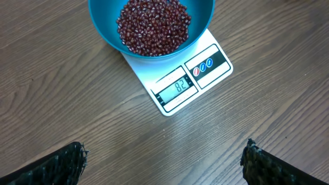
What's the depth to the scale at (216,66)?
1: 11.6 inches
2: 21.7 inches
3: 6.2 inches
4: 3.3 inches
1
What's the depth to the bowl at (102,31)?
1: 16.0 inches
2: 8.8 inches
2
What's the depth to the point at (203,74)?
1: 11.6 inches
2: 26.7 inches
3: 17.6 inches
1
